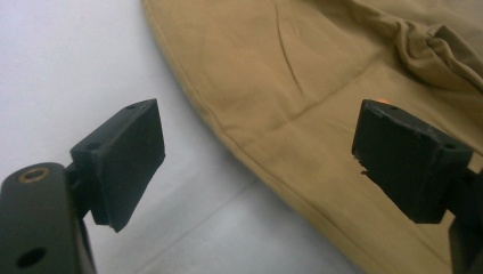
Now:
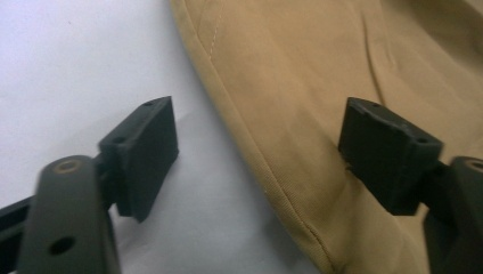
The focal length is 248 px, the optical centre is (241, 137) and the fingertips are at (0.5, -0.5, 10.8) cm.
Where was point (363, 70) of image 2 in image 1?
[274, 37]
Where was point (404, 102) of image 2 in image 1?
[301, 54]
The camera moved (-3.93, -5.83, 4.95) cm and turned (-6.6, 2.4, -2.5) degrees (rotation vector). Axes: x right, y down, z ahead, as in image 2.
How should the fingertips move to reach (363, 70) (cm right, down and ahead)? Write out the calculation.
Match in image 1: (274, 37)
Lens distortion: small
Without the rotation = (274, 37) rotated by (6.6, -2.4, 2.5) degrees = (270, 4)
Disparity in x = 270 - 363 = -93 px
Pixels from centre = 270 - 241 = 29 px
Depth = (focal length × move right - pixels from centre × move ahead) / disparity = (248 × (-3.93) - 29 × 4.95) / (-93) = (-974.64 - 143.55) / (-93) = -1118.19 / (-93) = 12.0 cm
Right of the camera = (x - centre x) × depth / focal length = (363 - 241) × 12.0 / 248 = 5.9 cm
Down from the camera = (y - centre y) × depth / focal length = (70 - 137) × 12.0 / 248 = -3.2 cm
From the fingertips = (right, down, depth) - fingertips = (5.9, -3.2, 12.0) - (0.5, -0.5, 10.8) = (5.4, -2.7, 1.2) cm
Is that point where the fingertips would close? no
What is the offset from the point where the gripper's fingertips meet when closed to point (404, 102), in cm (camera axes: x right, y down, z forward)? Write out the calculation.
Match in image 1: (301, 54)
Lens distortion: small
Without the rotation = (301, 54) rotated by (6.6, -2.4, 2.5) degrees = (297, 24)
Disparity in x = 297 - 404 = -107 px
Pixels from centre = 297 - 241 = 56 px
Depth = (focal length × move right - pixels from centre × move ahead) / disparity = (248 × (-3.93) - 56 × 4.95) / (-107) = (-974.64 - 277.2) / (-107) = -1251.84 / (-107) = 11.7 cm
Right of the camera = (x - centre x) × depth / focal length = (404 - 241) × 11.7 / 248 = 7.7 cm
Down from the camera = (y - centre y) × depth / focal length = (102 - 137) × 11.7 / 248 = -1.7 cm
From the fingertips = (right, down, depth) - fingertips = (7.7, -1.7, 11.7) - (0.5, -0.5, 10.8) = (7.2, -1.2, 0.9) cm
Is that point where the fingertips would close? no
